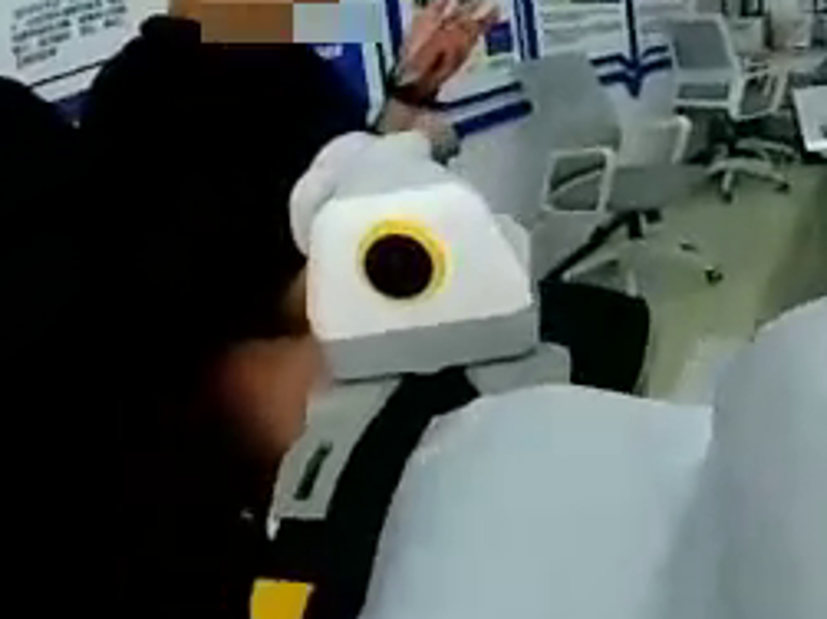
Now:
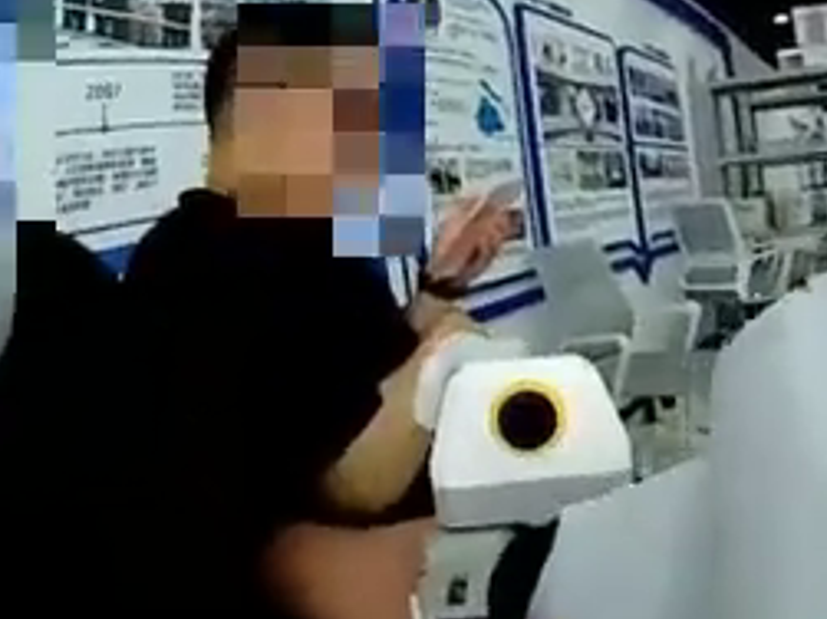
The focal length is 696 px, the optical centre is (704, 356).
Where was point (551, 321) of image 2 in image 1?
[535, 133]
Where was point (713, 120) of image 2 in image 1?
out of view
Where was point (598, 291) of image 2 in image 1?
[585, 104]
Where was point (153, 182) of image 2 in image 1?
[121, 20]
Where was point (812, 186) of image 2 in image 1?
[812, 10]
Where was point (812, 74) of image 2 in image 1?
out of view
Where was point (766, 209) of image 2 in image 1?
[763, 29]
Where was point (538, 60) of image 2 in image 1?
out of view
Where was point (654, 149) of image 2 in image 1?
out of view
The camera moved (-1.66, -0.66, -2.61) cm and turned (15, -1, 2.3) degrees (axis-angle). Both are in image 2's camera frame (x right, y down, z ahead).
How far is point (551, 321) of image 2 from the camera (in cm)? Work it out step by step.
Match in image 1: (535, 133)
Lens distortion: too large to triangulate
Depth by eye ≈ 252.0 cm
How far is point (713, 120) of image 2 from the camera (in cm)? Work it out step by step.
Match in image 1: out of view, so can't triangulate
Depth by eye ≈ 494.3 cm
